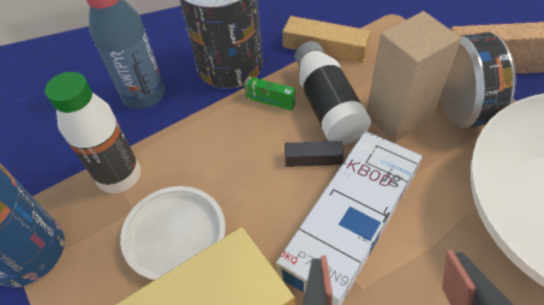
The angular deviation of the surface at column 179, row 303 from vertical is 90 deg.
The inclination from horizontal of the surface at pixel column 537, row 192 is 0 deg.
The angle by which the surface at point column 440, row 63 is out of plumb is 0 deg.
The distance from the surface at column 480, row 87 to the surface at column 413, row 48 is 7.2 cm.
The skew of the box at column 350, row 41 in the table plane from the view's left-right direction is 19 deg.
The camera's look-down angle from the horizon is 53 deg.
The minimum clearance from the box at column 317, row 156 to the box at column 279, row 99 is 5.4 cm.
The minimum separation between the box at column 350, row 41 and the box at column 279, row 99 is 7.7 cm.
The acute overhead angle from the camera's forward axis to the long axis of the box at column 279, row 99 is 64 deg.
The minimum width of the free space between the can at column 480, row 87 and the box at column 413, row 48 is 1.4 cm.
